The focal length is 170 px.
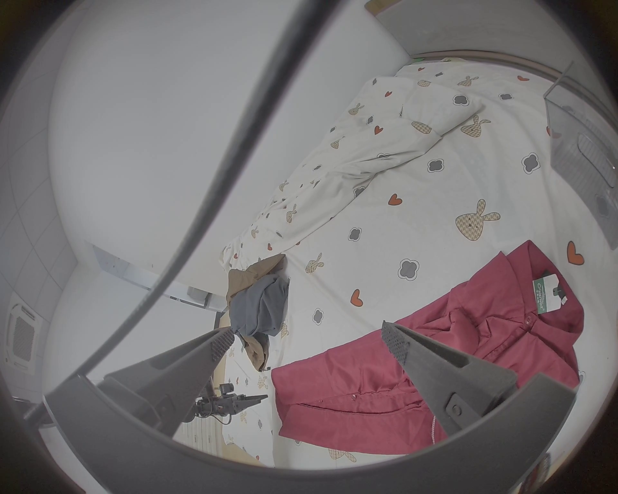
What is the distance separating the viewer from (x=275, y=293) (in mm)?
607

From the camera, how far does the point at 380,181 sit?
463mm

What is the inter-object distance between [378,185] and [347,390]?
53.4cm

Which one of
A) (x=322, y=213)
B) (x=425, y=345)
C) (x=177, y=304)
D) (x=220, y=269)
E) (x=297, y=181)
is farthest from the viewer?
(x=177, y=304)

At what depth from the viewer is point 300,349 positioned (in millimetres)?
457

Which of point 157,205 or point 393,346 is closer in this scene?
point 393,346

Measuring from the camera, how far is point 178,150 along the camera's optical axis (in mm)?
793

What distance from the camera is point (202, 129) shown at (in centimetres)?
73.7

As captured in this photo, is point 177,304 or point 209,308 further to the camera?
point 209,308

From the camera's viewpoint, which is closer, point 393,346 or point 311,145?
point 393,346

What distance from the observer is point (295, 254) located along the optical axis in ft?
2.301

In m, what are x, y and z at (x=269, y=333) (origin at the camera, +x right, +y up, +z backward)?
(-0.149, -0.332, -0.591)

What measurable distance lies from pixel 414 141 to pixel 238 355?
1.174 metres

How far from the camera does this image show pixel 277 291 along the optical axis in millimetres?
618

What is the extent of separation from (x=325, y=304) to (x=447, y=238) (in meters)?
0.341

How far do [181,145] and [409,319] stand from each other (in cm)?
133.1

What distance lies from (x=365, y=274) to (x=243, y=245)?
2.976 ft

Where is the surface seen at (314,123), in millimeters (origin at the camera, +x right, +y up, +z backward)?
(32, 684, -792)

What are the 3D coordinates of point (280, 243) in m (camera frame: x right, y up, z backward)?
(-0.141, 0.017, -0.835)

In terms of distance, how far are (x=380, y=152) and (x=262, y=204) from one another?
910 millimetres

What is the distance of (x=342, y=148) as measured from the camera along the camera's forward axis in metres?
0.614

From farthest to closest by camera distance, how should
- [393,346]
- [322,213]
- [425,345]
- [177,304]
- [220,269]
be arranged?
[177,304], [220,269], [322,213], [393,346], [425,345]

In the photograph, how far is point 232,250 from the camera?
4.031 feet
